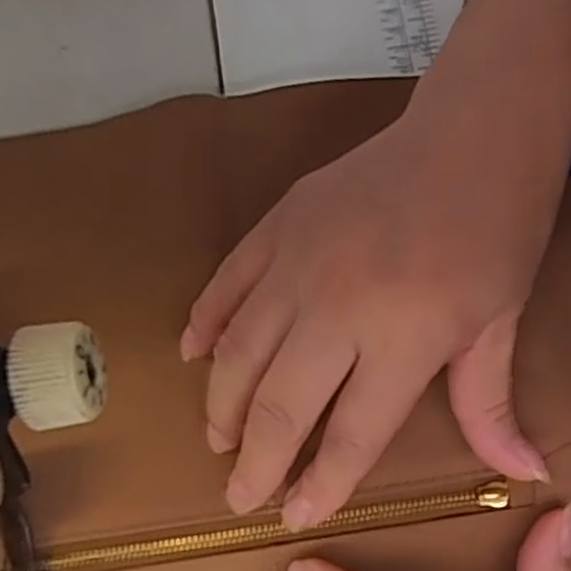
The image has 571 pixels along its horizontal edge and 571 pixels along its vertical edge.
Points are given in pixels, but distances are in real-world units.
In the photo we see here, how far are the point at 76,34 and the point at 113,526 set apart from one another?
209 millimetres

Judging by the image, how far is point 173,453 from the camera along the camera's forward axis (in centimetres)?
25.7

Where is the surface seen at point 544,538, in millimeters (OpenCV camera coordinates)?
(83, 82, 217)

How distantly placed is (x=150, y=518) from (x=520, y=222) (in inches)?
6.28

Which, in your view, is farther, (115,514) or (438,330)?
(115,514)

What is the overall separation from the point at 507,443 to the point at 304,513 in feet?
0.237

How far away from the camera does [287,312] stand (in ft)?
0.705

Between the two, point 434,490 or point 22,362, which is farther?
point 434,490

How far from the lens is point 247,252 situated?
237mm

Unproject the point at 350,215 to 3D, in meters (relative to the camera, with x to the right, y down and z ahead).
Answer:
(0.020, -0.021, 0.216)

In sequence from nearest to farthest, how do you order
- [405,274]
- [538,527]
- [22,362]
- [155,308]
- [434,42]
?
[22,362], [405,274], [538,527], [155,308], [434,42]

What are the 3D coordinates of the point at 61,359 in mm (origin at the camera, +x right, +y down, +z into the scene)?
(-41, 14, 138)

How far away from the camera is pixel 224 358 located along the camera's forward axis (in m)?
0.225

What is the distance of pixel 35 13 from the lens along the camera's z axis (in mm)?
334

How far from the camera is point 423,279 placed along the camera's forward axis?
0.644 feet

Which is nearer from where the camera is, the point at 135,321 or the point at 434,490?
the point at 434,490

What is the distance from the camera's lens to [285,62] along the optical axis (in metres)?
0.310

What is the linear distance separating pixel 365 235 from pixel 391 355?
0.036m

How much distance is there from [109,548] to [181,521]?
0.026 m

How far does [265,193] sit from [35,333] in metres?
0.155

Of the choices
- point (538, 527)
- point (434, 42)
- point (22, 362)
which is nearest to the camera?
point (22, 362)

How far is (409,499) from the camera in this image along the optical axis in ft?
0.794

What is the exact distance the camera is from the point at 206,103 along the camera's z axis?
0.980 feet
